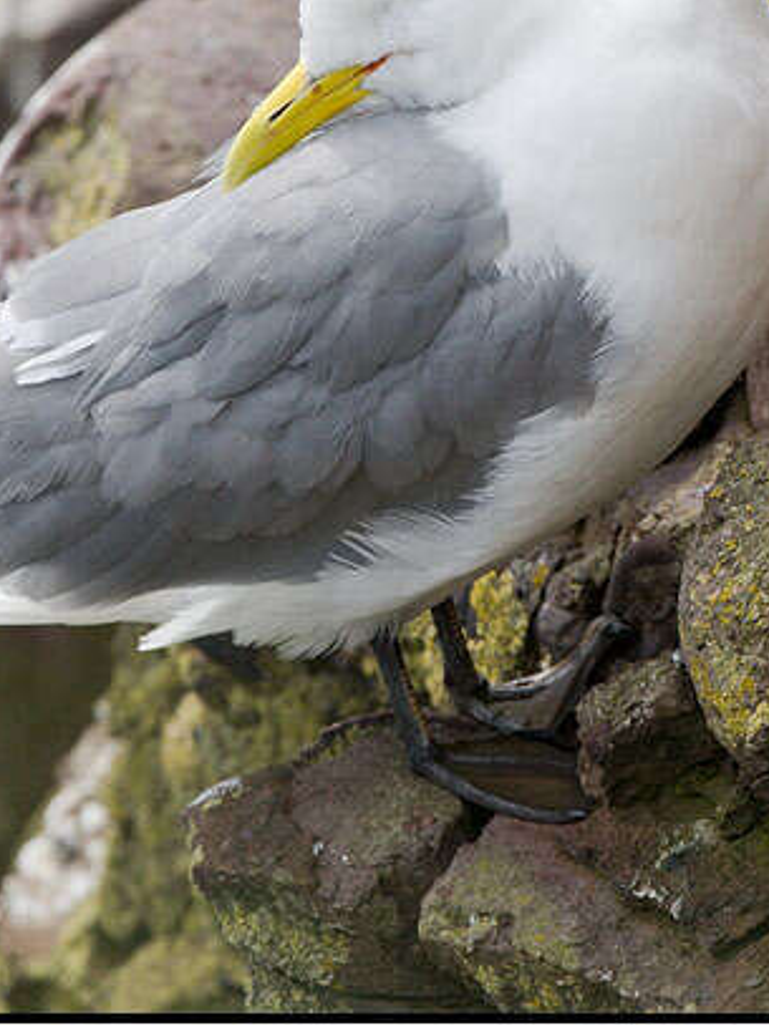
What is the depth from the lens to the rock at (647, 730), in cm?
847.3
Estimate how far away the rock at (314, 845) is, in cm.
852.1
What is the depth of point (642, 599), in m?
8.519
